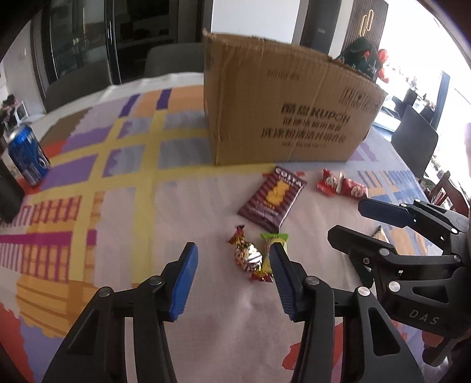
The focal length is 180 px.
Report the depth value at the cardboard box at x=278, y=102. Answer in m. Somewhere near 0.157 meters.
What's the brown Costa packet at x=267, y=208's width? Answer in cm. Close to 4.1 centimeters.
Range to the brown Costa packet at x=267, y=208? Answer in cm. The depth is 18.5 centimeters.
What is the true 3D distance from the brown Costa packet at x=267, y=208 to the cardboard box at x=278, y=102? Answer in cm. Just about 10.9 centimeters.
